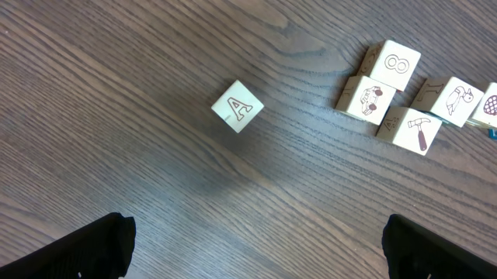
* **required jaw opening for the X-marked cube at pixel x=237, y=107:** 3 cm
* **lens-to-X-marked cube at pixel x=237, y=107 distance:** 19 cm
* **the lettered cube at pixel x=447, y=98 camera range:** 19 cm
